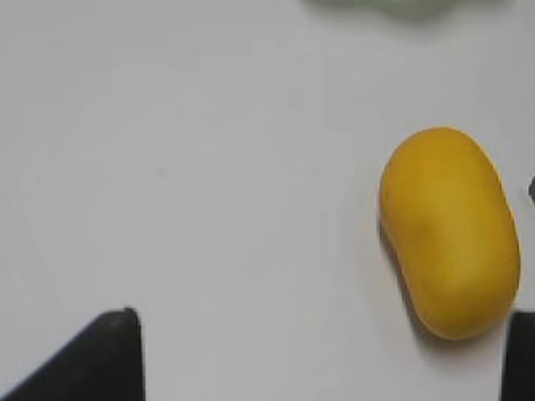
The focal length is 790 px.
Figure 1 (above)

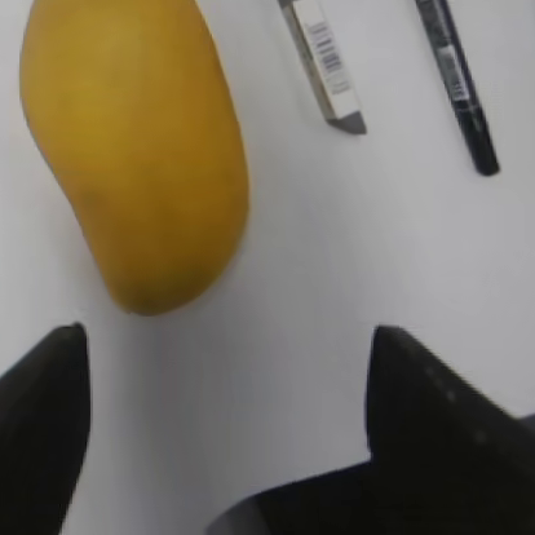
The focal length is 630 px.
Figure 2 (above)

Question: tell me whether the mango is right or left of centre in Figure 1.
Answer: right

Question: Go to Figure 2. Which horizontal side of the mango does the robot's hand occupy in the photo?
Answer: right

